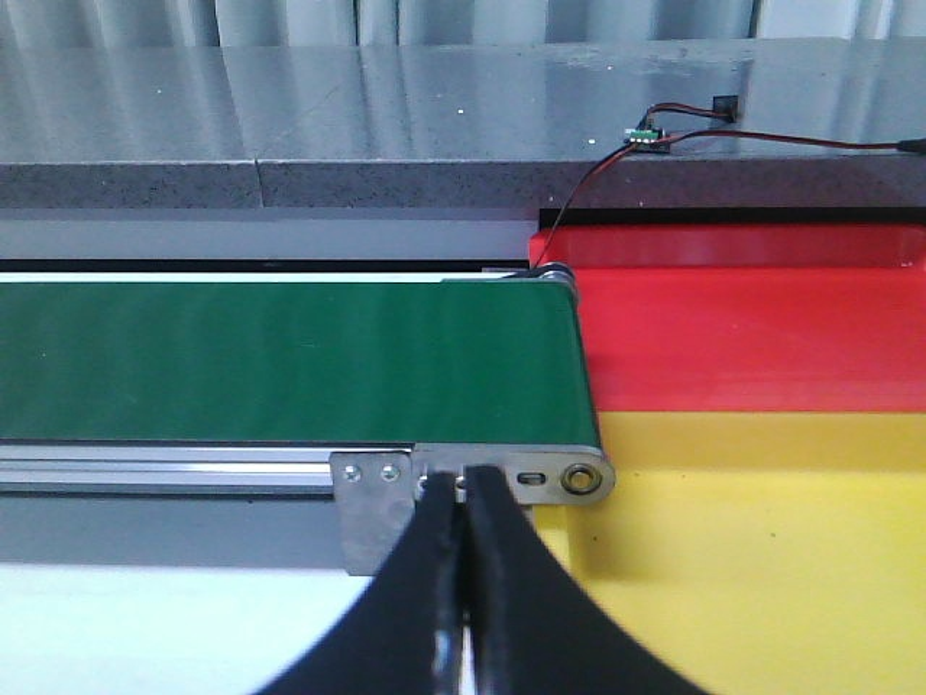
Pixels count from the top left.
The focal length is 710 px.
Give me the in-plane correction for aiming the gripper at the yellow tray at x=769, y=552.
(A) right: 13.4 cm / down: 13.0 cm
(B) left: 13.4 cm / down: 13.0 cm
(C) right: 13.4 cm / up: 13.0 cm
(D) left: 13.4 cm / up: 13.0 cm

A

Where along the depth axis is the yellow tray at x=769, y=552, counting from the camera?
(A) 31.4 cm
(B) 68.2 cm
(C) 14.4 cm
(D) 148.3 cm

A

